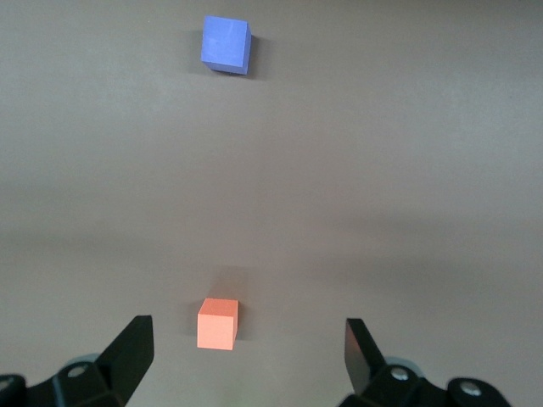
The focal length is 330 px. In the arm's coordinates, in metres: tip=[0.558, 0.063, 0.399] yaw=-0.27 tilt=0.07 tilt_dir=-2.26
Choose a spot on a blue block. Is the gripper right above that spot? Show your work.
Blue block: at (226, 36)
Going straight down, the gripper lands at: (271, 197)
Error right in the image ≈ -0.057 m
Error up in the image ≈ 0.236 m
Image right, in the arm's axes = (cos(yaw), sin(yaw)) = (cos(-0.27), sin(-0.27)) = (0.964, -0.267)
Image up, in the arm's axes = (-sin(yaw), cos(yaw)) = (0.267, 0.964)
Move = error right * image right + error up * image up = -0.057 * (0.964, -0.267) + 0.236 * (0.267, 0.964) = (0.008, 0.243) m
Target = tip + move = (0.558, 0.063) + (0.008, 0.243) = (0.566, 0.306) m
Length of the move = sqrt(0.008^2 + 0.243^2) = 0.243 m
Lined up (within 0.02 m)? 0.243 >= 0.02, so no
